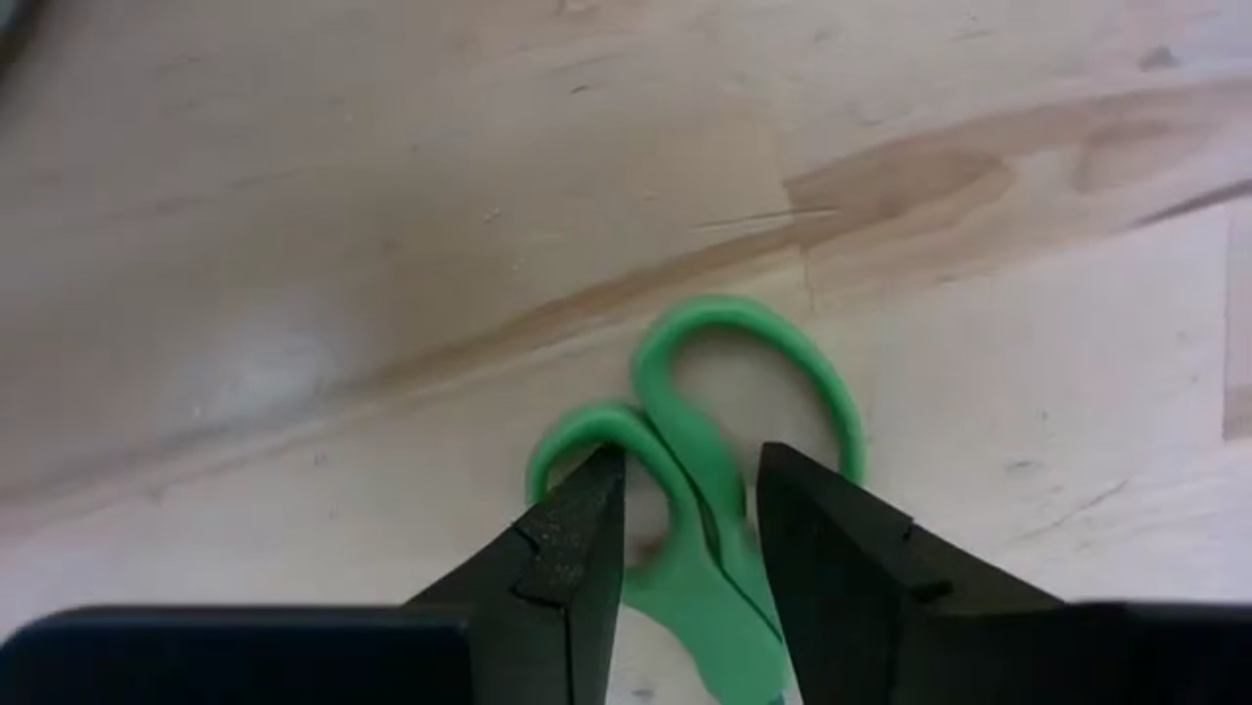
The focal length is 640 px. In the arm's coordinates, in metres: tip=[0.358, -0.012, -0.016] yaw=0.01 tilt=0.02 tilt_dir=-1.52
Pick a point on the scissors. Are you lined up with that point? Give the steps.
Scissors: pixel (697, 588)
Spot straight below the gripper: (690, 469)
Gap right in the picture ≈ 0.002 m
Gap up in the picture ≈ -0.024 m
Picture right, in the arm's axes = (cos(yaw), sin(yaw)) = (cos(0.01), sin(0.01)) = (1.000, 0.010)
Picture up, in the arm's axes = (-sin(yaw), cos(yaw)) = (-0.010, 1.000)
Move = gap right × picture right + gap up × picture up = 0.002 × (1.000, 0.010) + (-0.024) × (-0.010, 1.000) = (0.002, -0.024) m
Goal = tip + move = (0.358, -0.012) + (0.002, -0.024) = (0.360, -0.036) m
Length of the move = √(0.002² + (-0.024)²) = 0.024 m
Lined up (within 0.02 m)? 0.024 ≥ 0.02, so no
